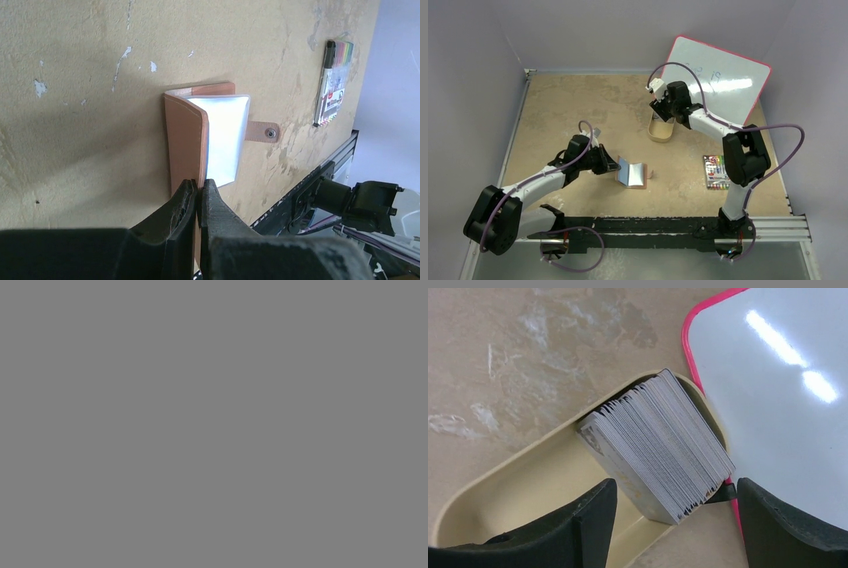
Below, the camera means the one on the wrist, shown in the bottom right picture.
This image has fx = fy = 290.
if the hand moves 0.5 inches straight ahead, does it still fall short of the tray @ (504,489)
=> yes
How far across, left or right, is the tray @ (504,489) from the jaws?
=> left 12 centimetres
